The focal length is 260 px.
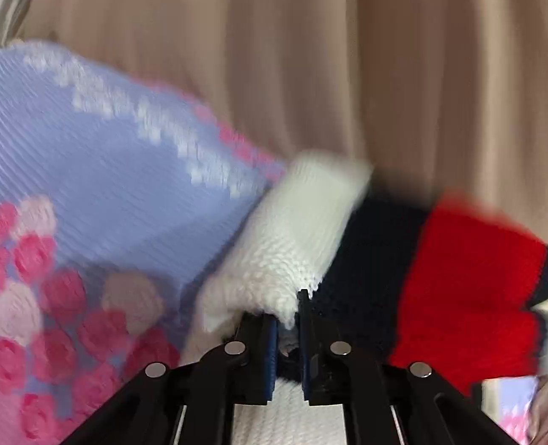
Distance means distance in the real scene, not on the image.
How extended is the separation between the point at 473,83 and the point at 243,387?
0.32 m

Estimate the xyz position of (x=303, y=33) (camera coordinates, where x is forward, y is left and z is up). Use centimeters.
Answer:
(22.6, -2.9, 20.6)

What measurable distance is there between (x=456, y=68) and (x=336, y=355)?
0.29 m

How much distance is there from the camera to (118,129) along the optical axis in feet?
0.57

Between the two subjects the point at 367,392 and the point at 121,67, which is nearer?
the point at 367,392

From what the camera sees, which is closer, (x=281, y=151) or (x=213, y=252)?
(x=213, y=252)

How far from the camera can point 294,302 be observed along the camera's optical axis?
10.4cm

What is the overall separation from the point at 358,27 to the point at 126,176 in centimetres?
26.9

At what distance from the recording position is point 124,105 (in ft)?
0.64

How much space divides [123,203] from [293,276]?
4.57 inches

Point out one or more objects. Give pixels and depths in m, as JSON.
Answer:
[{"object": "floral bedspread", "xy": [89, 191], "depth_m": 0.138}]

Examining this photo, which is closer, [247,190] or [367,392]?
[367,392]

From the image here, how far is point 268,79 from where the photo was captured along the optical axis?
0.912 ft

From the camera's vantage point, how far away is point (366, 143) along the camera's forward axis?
0.30 metres

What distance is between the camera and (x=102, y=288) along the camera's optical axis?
11.7 cm

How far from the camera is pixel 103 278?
11.9 cm

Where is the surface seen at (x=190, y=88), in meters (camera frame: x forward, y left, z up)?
(0.302, 0.112, 0.178)

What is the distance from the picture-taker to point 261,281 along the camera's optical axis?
10.9 cm
